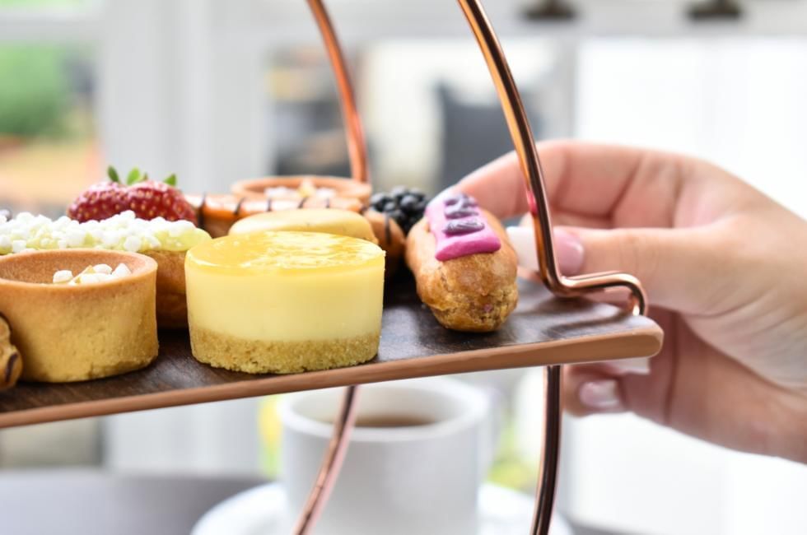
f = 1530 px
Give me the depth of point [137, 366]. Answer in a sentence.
It's 39.9 centimeters away.

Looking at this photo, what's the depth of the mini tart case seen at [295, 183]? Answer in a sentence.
I'd estimate 52.0 centimeters.

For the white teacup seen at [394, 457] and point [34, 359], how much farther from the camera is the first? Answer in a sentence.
That's about 15.4 centimeters.

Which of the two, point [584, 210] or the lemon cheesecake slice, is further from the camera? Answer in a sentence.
Point [584, 210] is farther.

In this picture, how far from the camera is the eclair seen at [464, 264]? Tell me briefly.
Close to 42.4 centimeters.

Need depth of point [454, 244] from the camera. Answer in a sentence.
Point [454, 244] sits about 42.7 centimeters away.

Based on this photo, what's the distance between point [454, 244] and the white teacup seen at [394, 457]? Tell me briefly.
~13.9 centimeters

